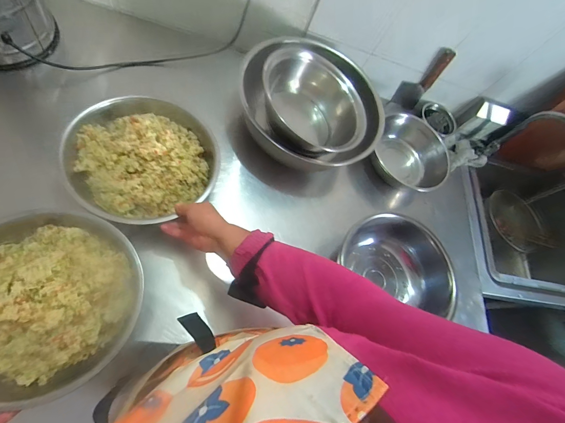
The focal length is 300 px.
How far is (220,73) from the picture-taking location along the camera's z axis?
2.854ft

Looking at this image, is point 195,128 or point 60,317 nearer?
point 60,317

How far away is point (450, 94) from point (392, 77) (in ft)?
0.663

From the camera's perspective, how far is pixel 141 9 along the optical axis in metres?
0.781

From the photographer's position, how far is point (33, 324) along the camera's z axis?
42.5 centimetres

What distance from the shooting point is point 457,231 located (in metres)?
0.854

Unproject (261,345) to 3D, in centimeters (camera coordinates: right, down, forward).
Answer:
(-2.0, 12.7, 28.0)

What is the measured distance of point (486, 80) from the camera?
865 mm

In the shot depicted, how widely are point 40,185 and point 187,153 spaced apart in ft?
1.585

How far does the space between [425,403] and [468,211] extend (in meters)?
0.849

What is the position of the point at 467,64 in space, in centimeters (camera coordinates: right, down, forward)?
(51.9, -41.2, 83.0)

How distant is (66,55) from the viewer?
2.630 ft

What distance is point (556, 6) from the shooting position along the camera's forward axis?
0.591m

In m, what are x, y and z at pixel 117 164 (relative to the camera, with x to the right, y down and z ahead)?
(-0.319, -0.090, 0.570)

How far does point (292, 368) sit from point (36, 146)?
91.0 centimetres

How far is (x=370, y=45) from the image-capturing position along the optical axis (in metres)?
0.838

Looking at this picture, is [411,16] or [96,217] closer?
[96,217]

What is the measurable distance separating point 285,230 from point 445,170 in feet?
1.665

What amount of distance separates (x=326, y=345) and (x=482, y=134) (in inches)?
41.64

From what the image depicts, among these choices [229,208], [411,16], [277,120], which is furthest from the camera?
[411,16]

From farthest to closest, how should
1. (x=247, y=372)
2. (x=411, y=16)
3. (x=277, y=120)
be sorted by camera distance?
(x=411, y=16)
(x=277, y=120)
(x=247, y=372)

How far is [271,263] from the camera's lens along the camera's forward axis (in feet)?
1.399

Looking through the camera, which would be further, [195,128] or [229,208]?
[229,208]
